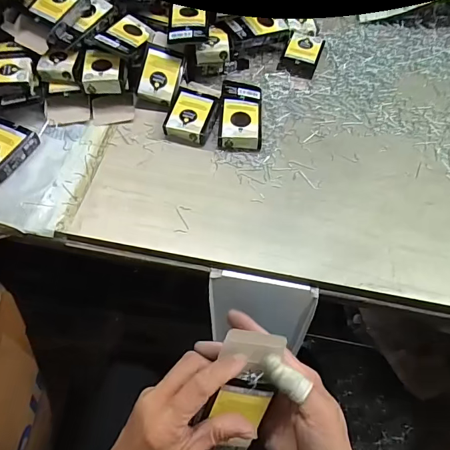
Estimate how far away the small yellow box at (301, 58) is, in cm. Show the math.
Opposite edges: (308, 35), (293, 76)
Actual size: about 6.4 cm
Apparent size = sqrt((308 - 293)^2 + (76 - 35)^2) = 44 px
Focal length: about 400 px
Depth = focal length * actual size / apparent size = 400 * 6.4 / 44 = 58.2 cm
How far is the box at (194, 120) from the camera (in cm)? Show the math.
Opposite edges: (198, 91), (183, 143)
Actual size: about 7.0 cm
Apparent size = sqrt((198 - 183)^2 + (143 - 91)^2) = 54 px
Depth = focal length * actual size / apparent size = 400 * 7.0 / 54 = 51.9 cm
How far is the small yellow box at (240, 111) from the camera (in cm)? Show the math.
Opposite edges: (244, 83), (238, 151)
Actual size: about 8.9 cm
Apparent size = sqrt((244 - 238)^2 + (151 - 83)^2) = 68 px
Depth = focal length * actual size / apparent size = 400 * 8.9 / 68 = 52.4 cm
